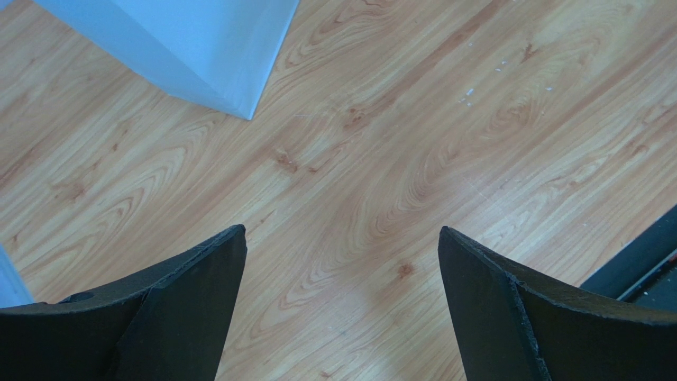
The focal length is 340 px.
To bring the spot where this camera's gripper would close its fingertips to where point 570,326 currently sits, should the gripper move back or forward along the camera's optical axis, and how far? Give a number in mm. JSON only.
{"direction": "back", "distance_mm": 87}

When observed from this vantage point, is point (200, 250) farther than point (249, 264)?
No

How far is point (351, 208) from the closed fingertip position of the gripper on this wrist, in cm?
21.2

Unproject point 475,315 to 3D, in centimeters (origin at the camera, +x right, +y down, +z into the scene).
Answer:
(4.1, 3.8, 10.7)

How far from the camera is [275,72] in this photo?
39.3 centimetres

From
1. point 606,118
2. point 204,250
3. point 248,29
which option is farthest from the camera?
point 606,118

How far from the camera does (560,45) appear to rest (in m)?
0.358

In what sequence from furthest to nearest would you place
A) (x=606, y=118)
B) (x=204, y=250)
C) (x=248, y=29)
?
1. (x=606, y=118)
2. (x=248, y=29)
3. (x=204, y=250)

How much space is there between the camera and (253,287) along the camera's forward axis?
1.186 feet

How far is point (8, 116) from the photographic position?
16.87 inches

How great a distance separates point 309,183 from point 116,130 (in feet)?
0.810

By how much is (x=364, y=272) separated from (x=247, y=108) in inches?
8.47

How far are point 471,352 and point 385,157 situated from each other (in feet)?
0.881

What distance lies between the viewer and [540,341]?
0.238 feet

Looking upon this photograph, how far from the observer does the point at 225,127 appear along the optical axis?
39.1cm

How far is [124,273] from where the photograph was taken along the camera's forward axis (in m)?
0.381

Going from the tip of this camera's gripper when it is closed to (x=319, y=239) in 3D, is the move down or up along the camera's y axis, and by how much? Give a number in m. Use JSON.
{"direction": "down", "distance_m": 0.029}

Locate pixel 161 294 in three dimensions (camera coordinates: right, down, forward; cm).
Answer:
(-4.3, 2.4, 8.0)

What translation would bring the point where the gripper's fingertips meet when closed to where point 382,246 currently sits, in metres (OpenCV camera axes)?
(0.041, 0.035, 0.202)

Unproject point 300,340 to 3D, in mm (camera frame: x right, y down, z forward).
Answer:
(-43, 149, 348)

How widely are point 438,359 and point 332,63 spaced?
329 mm

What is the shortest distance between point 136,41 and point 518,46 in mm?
359

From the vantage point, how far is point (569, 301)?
2.85 inches

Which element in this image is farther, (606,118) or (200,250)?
(606,118)

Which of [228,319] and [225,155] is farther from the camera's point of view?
[225,155]

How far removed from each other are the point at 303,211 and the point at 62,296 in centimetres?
29.4

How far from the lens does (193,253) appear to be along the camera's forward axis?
109mm
